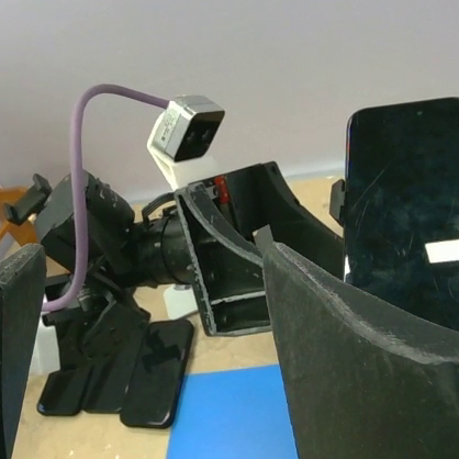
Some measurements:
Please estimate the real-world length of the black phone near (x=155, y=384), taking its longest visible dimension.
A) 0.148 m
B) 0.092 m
A) 0.148 m
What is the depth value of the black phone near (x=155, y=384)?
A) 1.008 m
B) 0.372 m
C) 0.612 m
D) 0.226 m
C) 0.612 m
